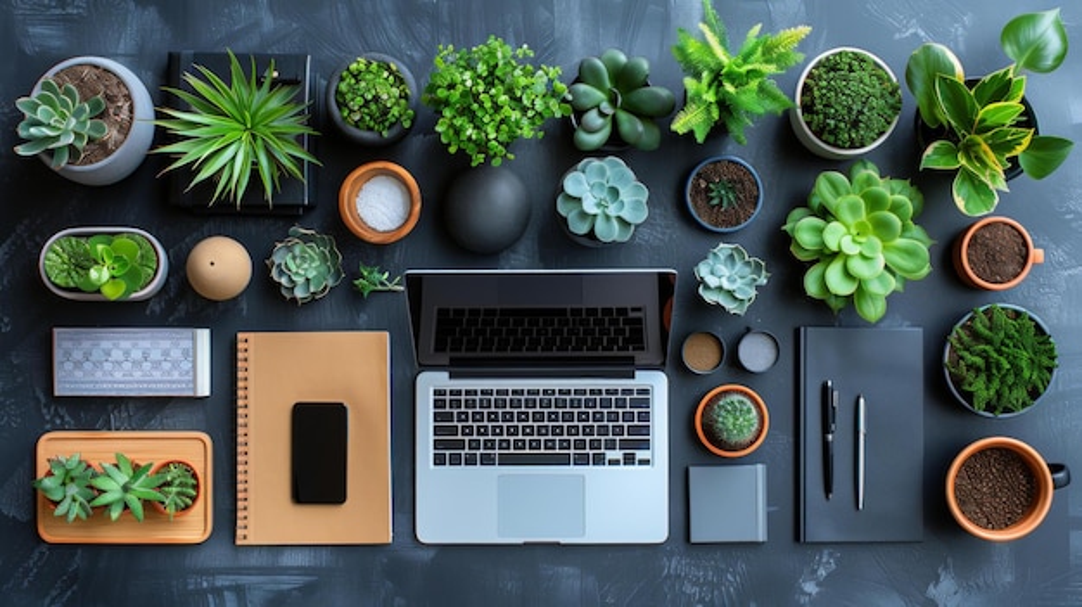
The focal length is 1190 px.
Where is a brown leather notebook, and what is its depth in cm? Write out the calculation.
Pixel: (273, 436)
Endpoints: (310, 543), (313, 332)
Span in pixels = sqrt((313 - 310)^2 + (543 - 332)^2) = 211 px
True span ≈ 25.7 cm
Distance from the camera = focal length * true span / span in pixels = 1190 * 25.7 / 211 = 144.9 cm
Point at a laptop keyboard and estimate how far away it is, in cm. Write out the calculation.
Pixel: (541, 426)
Endpoints: (432, 428), (649, 426)
Span in pixels = sqrt((649 - 432)^2 + (428 - 426)^2) = 217 px
True span ≈ 26.2 cm
Distance from the camera = focal length * true span / span in pixels = 1190 * 26.2 / 217 = 143.7 cm
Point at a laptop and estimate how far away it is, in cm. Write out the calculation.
Pixel: (543, 405)
Endpoints: (529, 270), (553, 540)
Span in pixels = sqrt((553 - 529)^2 + (540 - 270)^2) = 271 px
True span ≈ 32.8 cm
Distance from the camera = focal length * true span / span in pixels = 1190 * 32.8 / 271 = 144.0 cm
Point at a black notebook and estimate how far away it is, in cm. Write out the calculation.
Pixel: (884, 434)
Endpoints: (863, 329), (863, 540)
Span in pixels = 540 - 329 = 211 px
True span ≈ 25.8 cm
Distance from the camera = focal length * true span / span in pixels = 1190 * 25.8 / 211 = 145.5 cm
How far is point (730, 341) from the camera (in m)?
1.470
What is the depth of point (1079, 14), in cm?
148.9
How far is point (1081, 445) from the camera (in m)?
1.487
